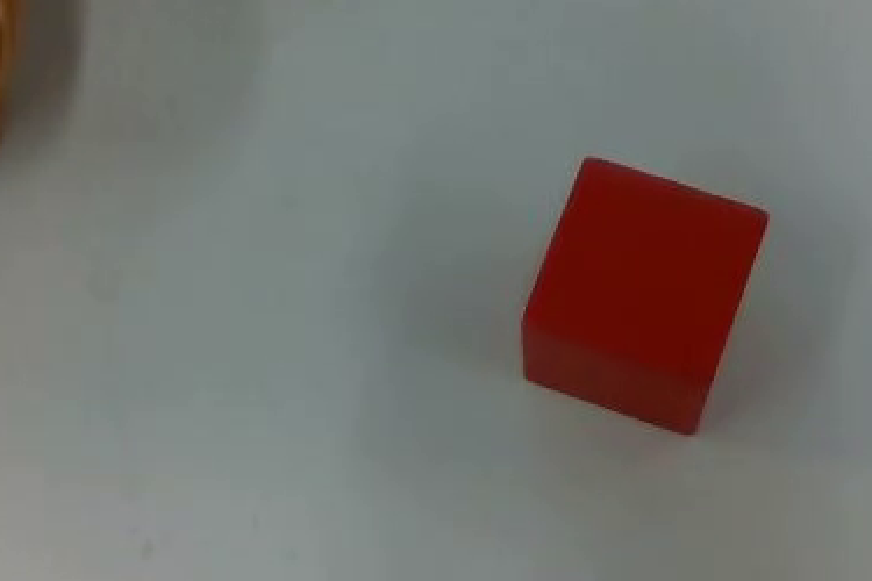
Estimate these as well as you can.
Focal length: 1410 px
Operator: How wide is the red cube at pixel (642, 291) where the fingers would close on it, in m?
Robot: 0.05 m
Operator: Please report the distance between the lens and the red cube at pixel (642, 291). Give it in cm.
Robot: 34 cm
